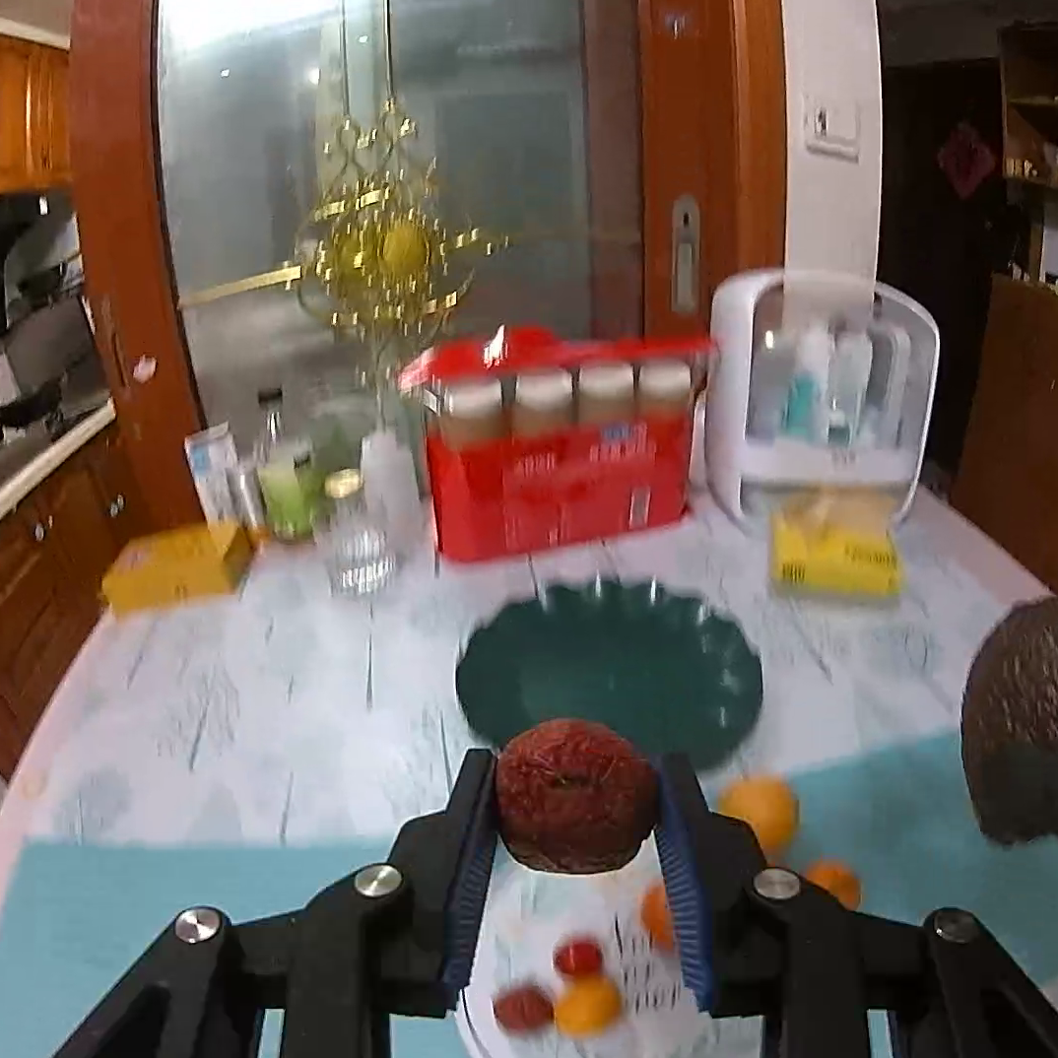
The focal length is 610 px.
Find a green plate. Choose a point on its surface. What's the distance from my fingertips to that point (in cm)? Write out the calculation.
Where the fingertips would meet: pixel (565, 774), depth ≈ 13.1 cm
Green plate: pixel (541, 667), depth ≈ 50.4 cm
Ahead = object depth − fingertip depth = 50.4 − 13.1 = 37.3 cm
Right of the fingertips ≈ -2.1 cm
Down from the fingertips ≈ 0.8 cm
Total distance = √(ahead² + right² + down²) = √(37.3² + (-2.1)² + 0.8²) = 37.4 cm
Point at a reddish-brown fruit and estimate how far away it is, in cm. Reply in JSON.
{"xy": [575, 809], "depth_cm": 10.1}
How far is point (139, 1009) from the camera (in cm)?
4.8
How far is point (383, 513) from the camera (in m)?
0.612
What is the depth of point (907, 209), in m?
2.041
